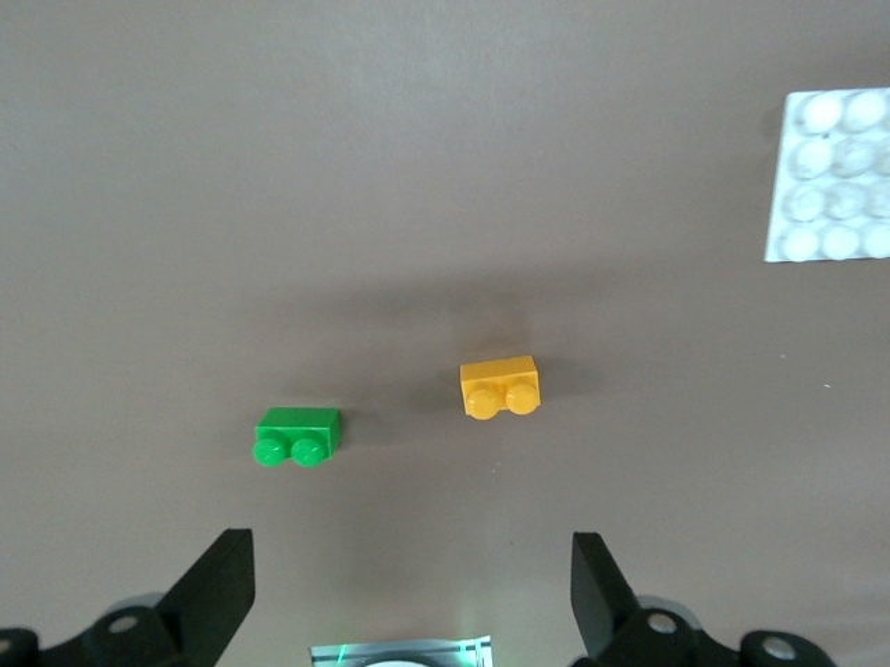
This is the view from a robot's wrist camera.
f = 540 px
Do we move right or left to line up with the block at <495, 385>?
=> Right, judging by the image.
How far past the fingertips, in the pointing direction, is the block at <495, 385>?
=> It's 273 millimeters.
